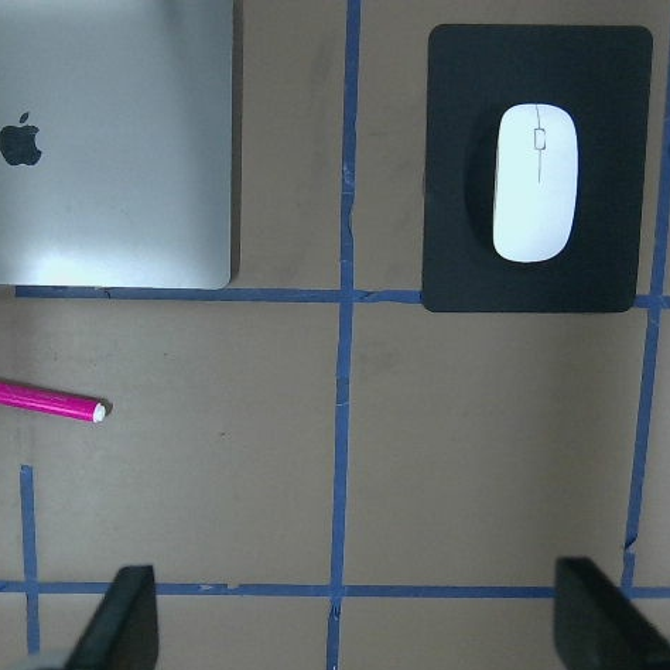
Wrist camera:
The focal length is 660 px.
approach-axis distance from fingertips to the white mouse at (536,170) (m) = 0.325
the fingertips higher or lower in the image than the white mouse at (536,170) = lower
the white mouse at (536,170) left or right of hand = right
